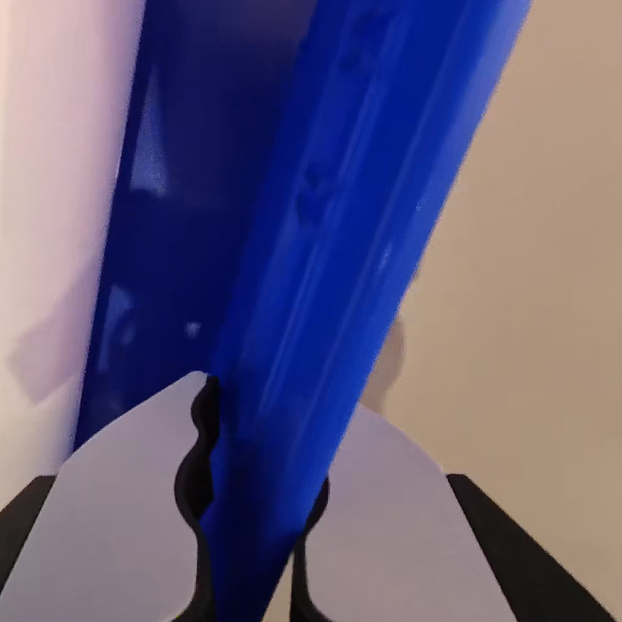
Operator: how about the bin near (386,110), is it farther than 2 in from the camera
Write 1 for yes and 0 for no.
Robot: 1
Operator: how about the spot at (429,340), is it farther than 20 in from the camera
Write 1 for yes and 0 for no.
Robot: 0
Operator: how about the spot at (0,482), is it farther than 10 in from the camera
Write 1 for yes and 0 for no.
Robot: 0
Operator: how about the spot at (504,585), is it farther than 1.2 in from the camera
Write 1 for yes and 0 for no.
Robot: 1
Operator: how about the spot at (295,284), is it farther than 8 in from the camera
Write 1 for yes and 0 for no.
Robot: 0
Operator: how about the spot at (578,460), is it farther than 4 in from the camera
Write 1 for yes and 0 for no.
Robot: 1
